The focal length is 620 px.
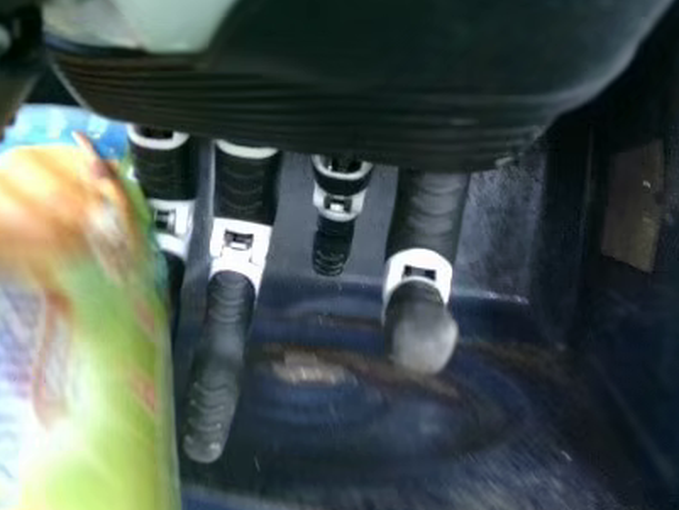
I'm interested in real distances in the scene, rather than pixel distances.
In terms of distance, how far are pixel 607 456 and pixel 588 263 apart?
181 millimetres

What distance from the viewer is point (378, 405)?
0.269 metres

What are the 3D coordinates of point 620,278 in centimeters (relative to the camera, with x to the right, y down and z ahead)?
(13.6, 1.1, 28.3)

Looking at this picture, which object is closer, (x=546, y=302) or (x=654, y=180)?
(x=654, y=180)

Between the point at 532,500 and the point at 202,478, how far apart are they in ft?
0.334

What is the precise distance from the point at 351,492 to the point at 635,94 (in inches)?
8.60

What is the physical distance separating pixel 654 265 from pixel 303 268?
0.266 m

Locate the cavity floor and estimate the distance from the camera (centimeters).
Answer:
(483,470), 20.0 centimeters

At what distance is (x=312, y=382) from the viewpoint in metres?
0.290

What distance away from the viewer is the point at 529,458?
21.1 centimetres

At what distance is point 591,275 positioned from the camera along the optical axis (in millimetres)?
352

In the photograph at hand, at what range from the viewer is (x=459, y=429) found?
0.799ft

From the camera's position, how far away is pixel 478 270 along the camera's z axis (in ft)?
1.394

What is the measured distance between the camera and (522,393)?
29.3 centimetres

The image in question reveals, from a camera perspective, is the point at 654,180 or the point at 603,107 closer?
the point at 654,180

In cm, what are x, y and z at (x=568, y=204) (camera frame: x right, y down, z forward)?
(15.1, -3.4, 39.5)

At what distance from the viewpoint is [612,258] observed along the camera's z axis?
1.000 feet

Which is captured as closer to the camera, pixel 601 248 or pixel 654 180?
pixel 654 180
